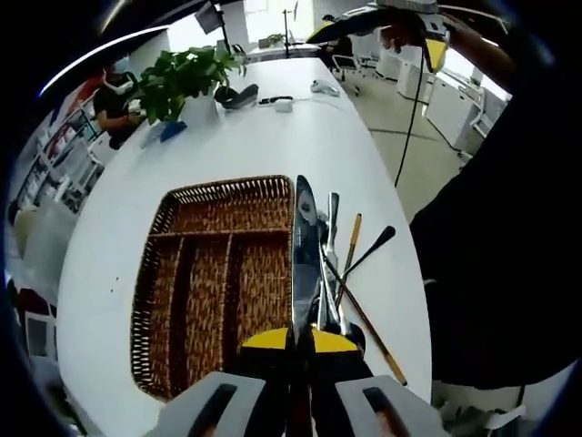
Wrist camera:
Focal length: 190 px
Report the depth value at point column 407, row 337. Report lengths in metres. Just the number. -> 0.215
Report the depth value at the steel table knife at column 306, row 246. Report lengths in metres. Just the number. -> 0.141
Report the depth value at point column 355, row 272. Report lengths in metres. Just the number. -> 0.267
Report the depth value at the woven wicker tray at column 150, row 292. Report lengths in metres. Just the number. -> 0.243
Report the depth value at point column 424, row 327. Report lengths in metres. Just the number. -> 0.219
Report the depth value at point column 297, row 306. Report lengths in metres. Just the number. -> 0.121
